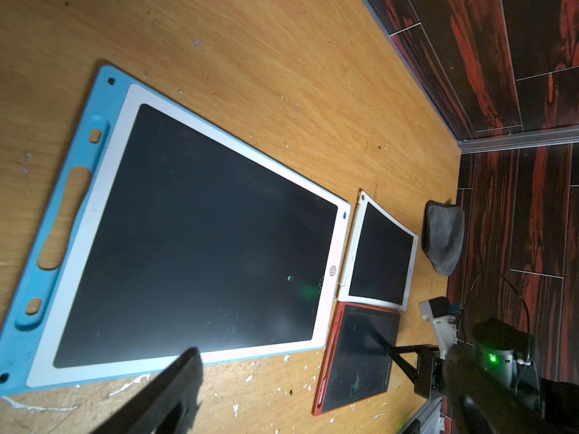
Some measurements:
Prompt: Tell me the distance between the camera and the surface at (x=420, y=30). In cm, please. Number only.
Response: 41.0

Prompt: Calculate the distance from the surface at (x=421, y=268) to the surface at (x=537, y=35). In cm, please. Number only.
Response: 46.4

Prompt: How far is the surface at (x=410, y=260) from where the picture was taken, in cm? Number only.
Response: 51.7

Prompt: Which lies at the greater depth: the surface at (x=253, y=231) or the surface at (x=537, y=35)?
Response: surface at (x=537, y=35)

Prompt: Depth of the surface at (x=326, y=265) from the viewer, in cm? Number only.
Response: 33.4

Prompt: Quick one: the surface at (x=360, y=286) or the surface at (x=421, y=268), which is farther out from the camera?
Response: surface at (x=421, y=268)

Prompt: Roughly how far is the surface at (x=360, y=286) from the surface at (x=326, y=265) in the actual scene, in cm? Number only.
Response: 9.5

